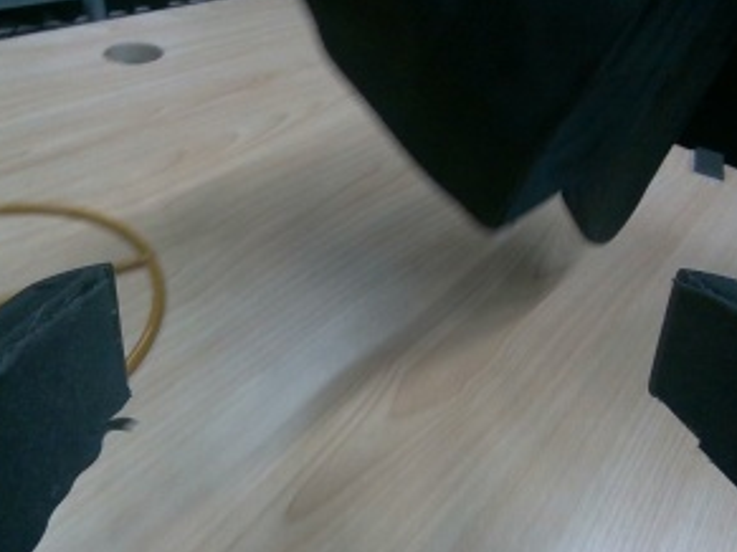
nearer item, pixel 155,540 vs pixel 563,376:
pixel 155,540
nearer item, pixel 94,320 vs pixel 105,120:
pixel 94,320
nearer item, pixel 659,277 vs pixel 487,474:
pixel 487,474
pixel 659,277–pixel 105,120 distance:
374 millimetres
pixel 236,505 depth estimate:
191 millimetres
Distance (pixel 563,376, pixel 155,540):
183 millimetres
